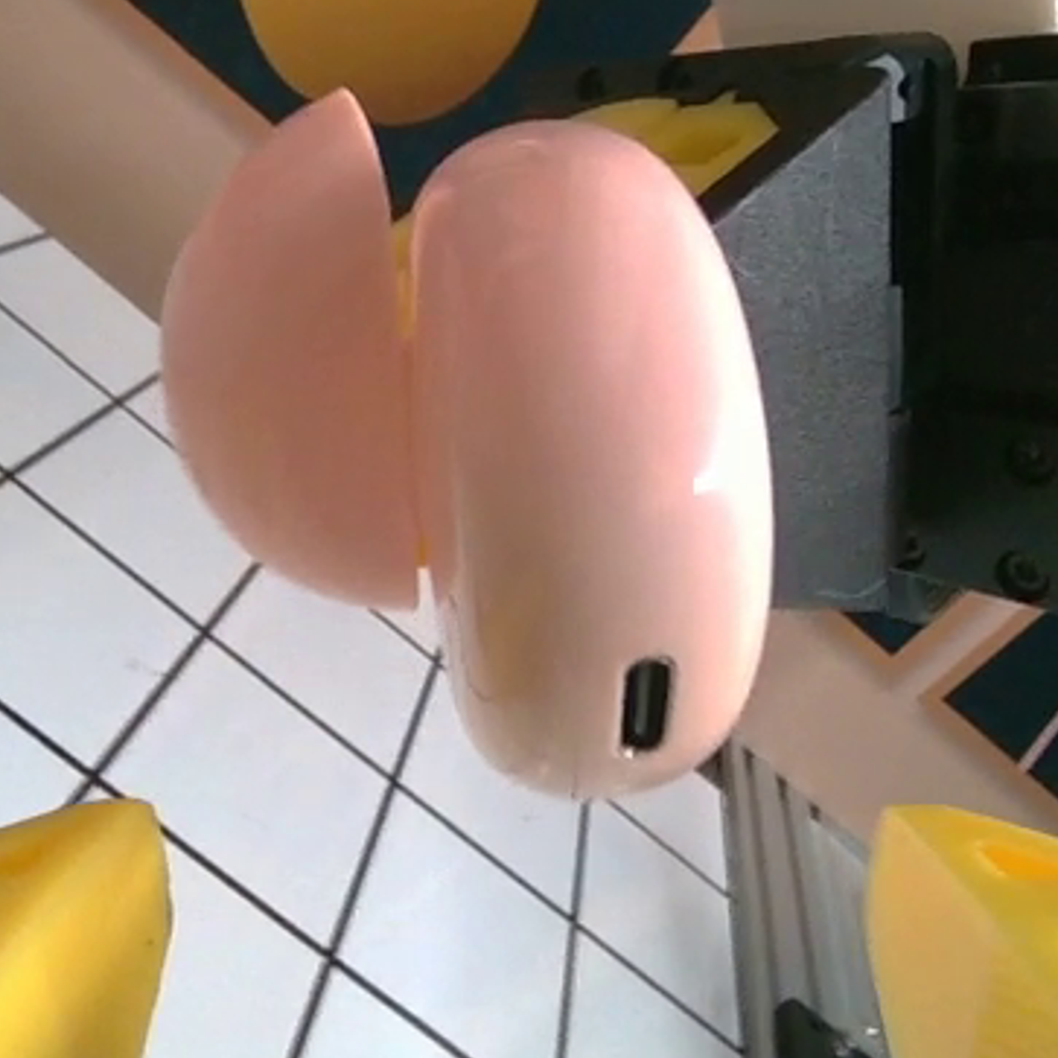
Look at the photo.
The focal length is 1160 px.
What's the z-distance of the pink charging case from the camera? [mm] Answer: 77
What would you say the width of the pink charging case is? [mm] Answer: 51
